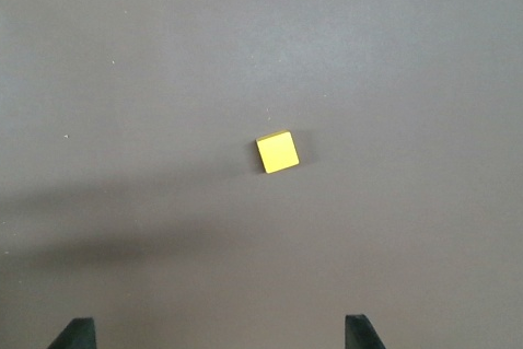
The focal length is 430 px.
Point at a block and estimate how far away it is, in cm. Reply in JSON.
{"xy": [276, 152], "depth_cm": 61.9}
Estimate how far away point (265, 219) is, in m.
0.676
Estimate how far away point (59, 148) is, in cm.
65.2
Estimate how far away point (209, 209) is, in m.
0.672
